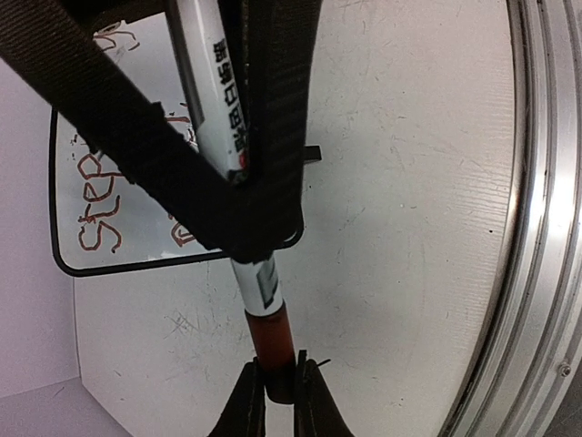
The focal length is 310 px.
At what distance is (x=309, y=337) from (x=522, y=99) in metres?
0.305

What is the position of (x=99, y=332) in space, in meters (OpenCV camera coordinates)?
(-0.368, 0.238, 0.515)

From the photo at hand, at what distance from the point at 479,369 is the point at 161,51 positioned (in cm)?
40.2

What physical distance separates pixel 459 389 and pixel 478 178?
0.191 m

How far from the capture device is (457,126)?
9.26 inches

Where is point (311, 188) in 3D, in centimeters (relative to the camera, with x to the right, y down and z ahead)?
(2.7, -2.4, 30.2)

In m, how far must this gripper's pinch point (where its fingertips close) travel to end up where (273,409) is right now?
0.287

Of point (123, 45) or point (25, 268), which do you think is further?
point (25, 268)

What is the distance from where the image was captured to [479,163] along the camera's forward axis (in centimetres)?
22.6

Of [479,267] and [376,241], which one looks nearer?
[479,267]

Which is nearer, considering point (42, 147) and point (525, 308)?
point (525, 308)

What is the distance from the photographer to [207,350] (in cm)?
36.6

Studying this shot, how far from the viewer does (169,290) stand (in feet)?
1.316

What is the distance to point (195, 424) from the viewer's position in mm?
383

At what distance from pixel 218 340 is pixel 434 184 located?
11.79 inches

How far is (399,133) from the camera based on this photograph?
0.261 metres

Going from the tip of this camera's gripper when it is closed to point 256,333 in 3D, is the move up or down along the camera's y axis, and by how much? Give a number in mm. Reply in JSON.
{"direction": "up", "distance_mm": 20}

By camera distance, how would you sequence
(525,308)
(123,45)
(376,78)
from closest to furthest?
1. (525,308)
2. (123,45)
3. (376,78)

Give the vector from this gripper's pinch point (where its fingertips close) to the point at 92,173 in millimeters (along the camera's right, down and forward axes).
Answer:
(-145, -82, 110)

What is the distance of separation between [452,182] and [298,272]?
17.0 centimetres

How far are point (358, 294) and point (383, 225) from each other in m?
0.068

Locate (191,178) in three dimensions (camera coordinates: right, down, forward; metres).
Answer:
(-0.015, -0.006, 0.049)

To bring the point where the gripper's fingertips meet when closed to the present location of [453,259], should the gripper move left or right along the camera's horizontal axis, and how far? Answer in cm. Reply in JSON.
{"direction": "right", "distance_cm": 14.4}

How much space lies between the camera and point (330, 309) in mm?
289

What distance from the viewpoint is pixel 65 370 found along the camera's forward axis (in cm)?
58.2

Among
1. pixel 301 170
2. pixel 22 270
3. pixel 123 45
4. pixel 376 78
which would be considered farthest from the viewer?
pixel 22 270

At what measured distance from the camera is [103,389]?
0.529 m
